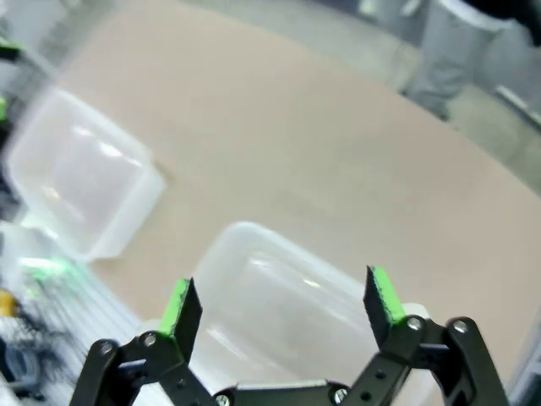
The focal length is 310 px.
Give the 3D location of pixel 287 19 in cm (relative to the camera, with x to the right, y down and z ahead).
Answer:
(10.7, -117.6, 166.6)

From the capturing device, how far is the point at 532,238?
1.404ft

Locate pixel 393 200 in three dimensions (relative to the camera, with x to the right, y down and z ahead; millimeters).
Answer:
(200, -15, 475)

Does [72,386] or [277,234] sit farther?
[72,386]

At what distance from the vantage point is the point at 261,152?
20.30 inches

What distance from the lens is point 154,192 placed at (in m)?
0.507

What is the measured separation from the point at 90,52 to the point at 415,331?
0.878 metres

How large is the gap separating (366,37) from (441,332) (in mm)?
1915

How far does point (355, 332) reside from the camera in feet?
1.401

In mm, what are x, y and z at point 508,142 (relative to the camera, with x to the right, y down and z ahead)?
(1364, -382, 1362)

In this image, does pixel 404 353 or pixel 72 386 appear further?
pixel 72 386

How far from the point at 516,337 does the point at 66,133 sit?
3.290 ft

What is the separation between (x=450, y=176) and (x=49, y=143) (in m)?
0.842

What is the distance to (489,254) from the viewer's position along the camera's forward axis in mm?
432

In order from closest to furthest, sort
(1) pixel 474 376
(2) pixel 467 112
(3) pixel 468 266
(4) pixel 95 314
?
1. (1) pixel 474 376
2. (3) pixel 468 266
3. (4) pixel 95 314
4. (2) pixel 467 112

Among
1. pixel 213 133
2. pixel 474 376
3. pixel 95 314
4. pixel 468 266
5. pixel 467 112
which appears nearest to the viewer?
pixel 474 376

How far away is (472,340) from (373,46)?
187.4 cm

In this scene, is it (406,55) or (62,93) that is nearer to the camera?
(62,93)

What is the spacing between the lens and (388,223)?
466 millimetres

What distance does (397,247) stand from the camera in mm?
454

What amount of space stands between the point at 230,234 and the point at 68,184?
0.374 meters

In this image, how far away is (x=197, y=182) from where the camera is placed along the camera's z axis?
51.3 centimetres

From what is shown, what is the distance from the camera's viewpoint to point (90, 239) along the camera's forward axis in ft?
1.671
